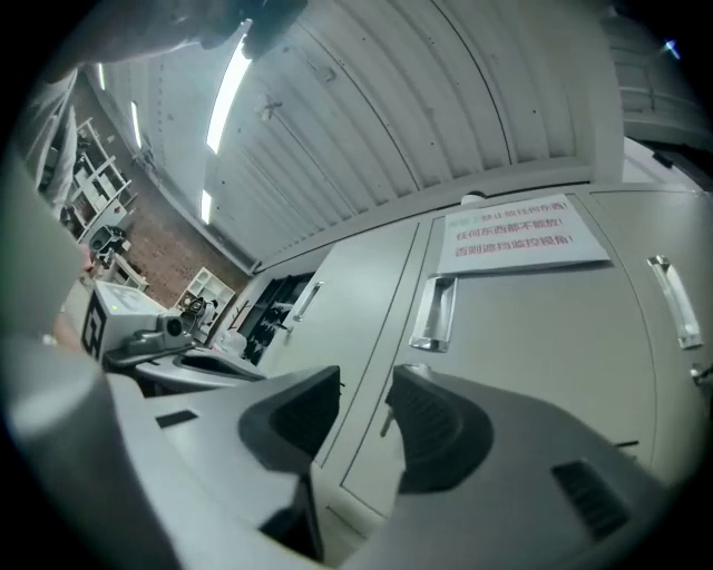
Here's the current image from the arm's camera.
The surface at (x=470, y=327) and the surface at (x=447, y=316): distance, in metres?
0.028 metres.
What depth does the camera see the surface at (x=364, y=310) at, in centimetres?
25.8 centimetres.
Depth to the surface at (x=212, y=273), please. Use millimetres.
3430 millimetres.
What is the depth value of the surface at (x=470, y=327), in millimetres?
148 millimetres.
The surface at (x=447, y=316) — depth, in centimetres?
17.1 centimetres.
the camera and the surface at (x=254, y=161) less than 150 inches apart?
Yes.
